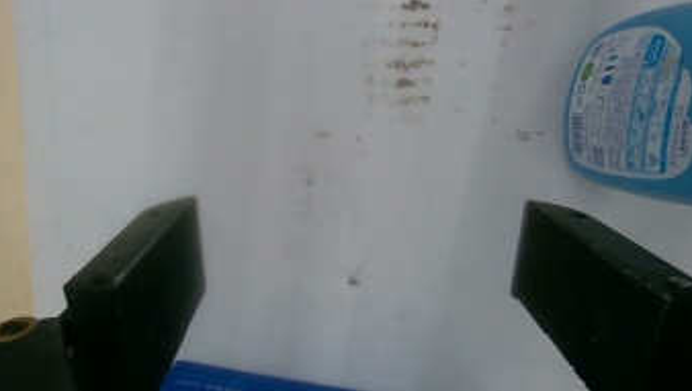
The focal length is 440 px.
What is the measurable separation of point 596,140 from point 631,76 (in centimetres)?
3.7

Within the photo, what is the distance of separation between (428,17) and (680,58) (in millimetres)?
131

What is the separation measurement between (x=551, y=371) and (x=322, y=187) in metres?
0.20

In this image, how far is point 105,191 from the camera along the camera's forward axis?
30.4cm

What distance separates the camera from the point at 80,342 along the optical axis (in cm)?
6.8

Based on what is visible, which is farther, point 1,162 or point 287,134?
point 1,162

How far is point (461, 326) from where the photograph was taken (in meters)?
0.31

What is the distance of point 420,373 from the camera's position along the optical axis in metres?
0.32

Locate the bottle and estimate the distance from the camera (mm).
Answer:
(660, 105), 190 mm

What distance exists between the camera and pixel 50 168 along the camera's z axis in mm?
303

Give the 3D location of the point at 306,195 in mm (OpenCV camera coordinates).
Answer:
(-27, 0, 297)

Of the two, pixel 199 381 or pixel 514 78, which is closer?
pixel 514 78

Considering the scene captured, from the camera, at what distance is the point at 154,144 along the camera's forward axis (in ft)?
0.97

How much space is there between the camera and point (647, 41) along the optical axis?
0.680 ft

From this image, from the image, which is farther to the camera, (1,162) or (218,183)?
(1,162)

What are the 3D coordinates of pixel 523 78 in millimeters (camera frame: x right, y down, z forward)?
(106, -70, 276)

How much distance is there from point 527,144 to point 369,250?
12.0cm

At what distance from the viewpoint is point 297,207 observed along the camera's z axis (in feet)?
0.98
